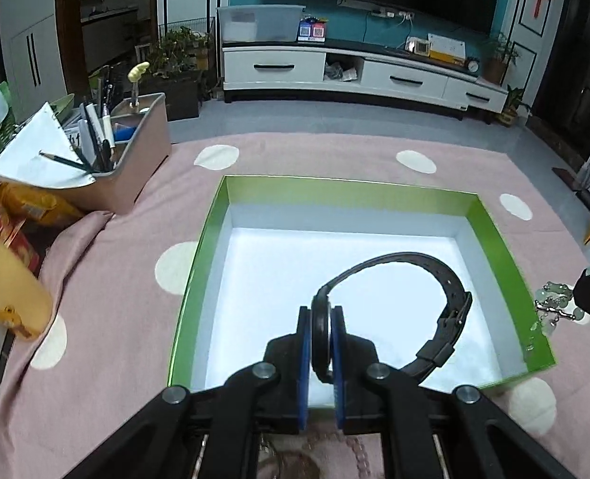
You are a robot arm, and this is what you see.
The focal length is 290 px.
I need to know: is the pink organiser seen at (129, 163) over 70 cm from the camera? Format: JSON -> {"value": false}
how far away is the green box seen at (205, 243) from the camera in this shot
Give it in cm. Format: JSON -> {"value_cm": 22.3}
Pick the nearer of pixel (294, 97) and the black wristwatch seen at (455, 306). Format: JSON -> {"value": "black wristwatch seen at (455, 306)"}
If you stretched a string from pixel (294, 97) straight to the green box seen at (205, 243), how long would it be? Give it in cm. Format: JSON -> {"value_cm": 171.0}
